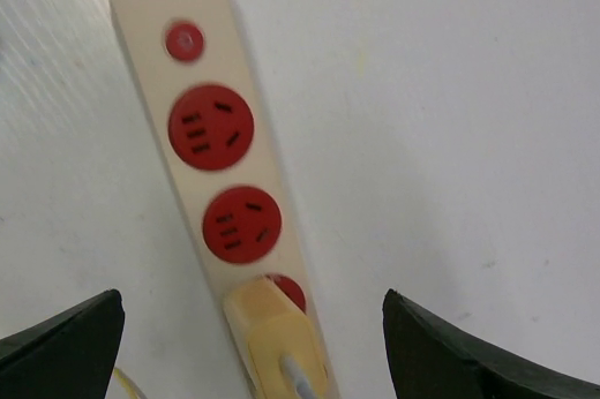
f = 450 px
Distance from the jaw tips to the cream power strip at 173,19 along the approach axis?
10.2 centimeters ahead.
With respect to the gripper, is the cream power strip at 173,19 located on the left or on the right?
Left, I think.
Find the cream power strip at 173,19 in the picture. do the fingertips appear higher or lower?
In the picture, the fingertips appear lower than the cream power strip at 173,19.
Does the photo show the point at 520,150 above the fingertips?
Yes.
